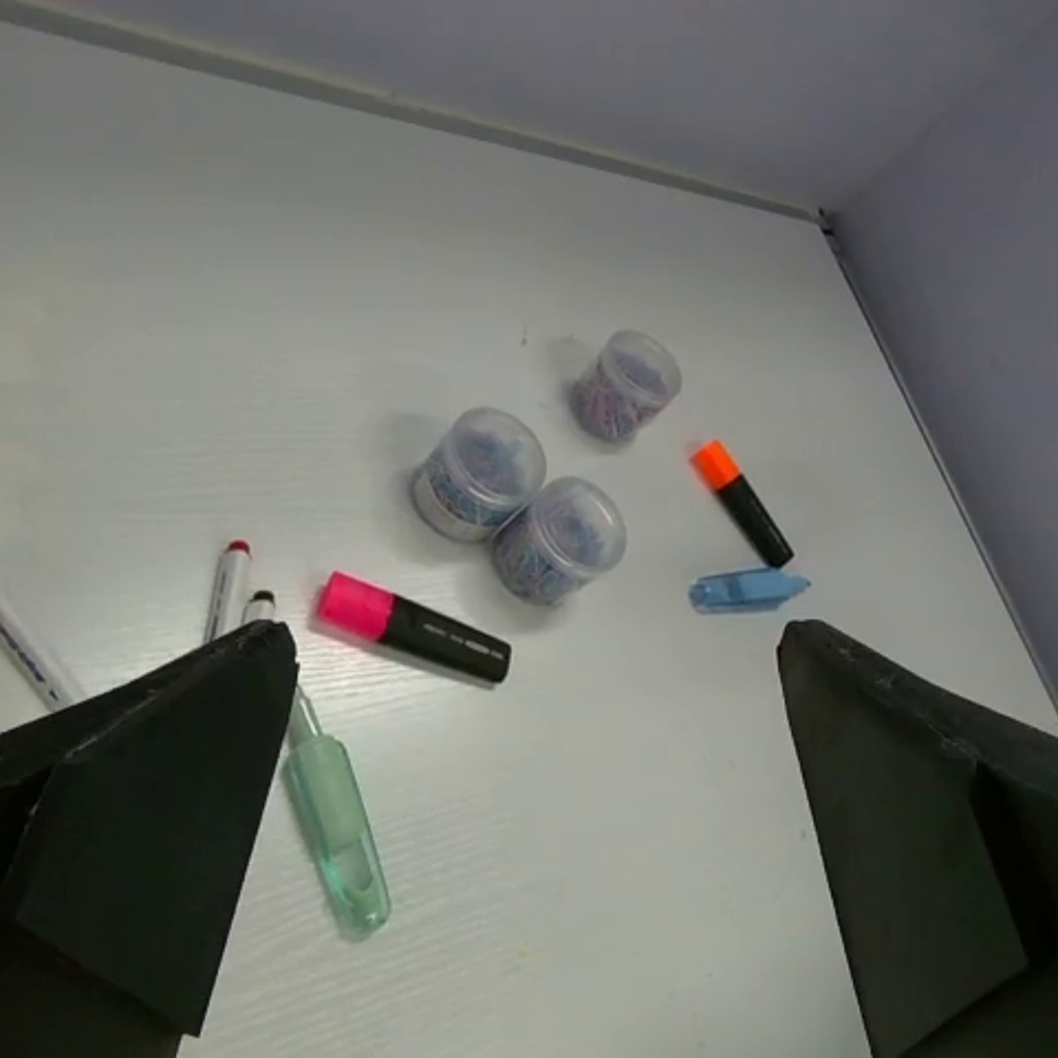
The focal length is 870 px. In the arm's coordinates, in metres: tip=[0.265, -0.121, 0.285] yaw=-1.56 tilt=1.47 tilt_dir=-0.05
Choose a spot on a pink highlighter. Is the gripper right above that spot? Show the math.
Pink highlighter: at (358, 607)
Spot straight below the gripper: (204, 893)
Offset right in the image ≈ 0.041 m
Offset up in the image ≈ 0.135 m
Image right, in the arm's axes = (cos(yaw), sin(yaw)) = (cos(-1.56), sin(-1.56)) = (0.011, -1.000)
Image up, in the arm's axes = (-sin(yaw), cos(yaw)) = (1.000, 0.011)
Move = offset right × image right + offset up × image up = 0.041 × (0.011, -1.000) + 0.135 × (1.000, 0.011) = (0.135, -0.040) m
Goal = tip + move = (0.265, -0.121) + (0.135, -0.040) = (0.400, -0.161) m
Length of the move = √(0.135² + (-0.040)²) = 0.141 m
Lined up (within 0.02 m)? 0.141 ≥ 0.02, so no
